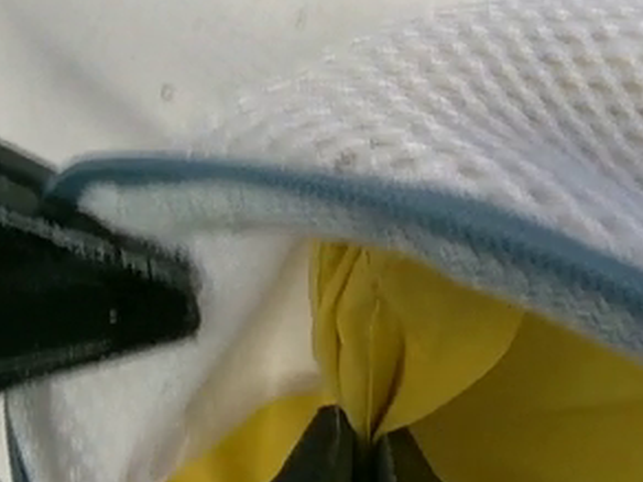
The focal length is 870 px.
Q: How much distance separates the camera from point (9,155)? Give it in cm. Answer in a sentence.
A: I'd say 12.6cm.
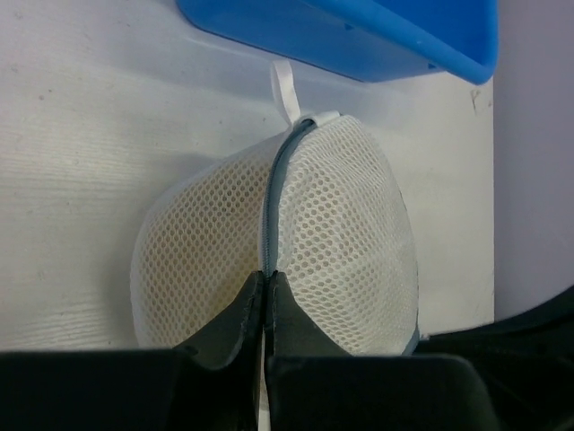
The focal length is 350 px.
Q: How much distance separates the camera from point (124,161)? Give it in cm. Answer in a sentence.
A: I'd say 23.2cm.
